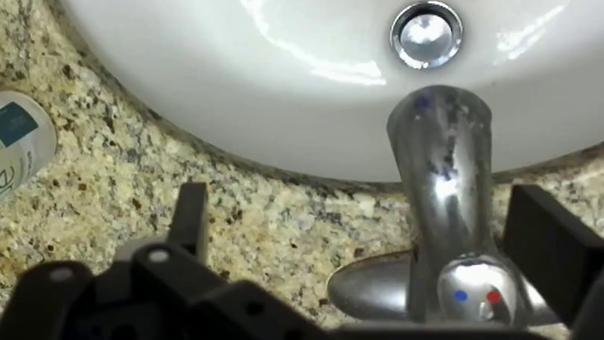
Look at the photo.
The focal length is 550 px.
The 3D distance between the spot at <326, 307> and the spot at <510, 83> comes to 20.2 centimeters.
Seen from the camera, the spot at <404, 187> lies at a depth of 24.4 centimeters.
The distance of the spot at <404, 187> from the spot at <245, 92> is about 18.9 centimeters.
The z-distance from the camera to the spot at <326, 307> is 37.0 centimeters.
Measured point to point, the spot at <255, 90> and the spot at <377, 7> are 11.1 centimeters apart.
